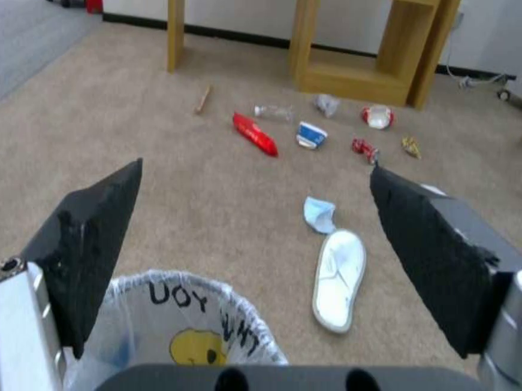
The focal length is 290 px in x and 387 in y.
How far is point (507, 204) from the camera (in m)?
1.025
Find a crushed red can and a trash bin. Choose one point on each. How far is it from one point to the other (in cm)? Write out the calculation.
Crushed red can: pixel (245, 125), depth ≈ 111.1 cm
Trash bin: pixel (159, 317), depth ≈ 36.8 cm
Difference in the image plane ≈ 31.1 cm
Depth difference = 111.1 - 36.8 = 74.3 cm
Distance = √(difference in the image plane² + depth difference²) = √(31.1² + 74.3²) = 80.5 cm
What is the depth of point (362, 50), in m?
2.046
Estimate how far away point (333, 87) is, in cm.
149.3
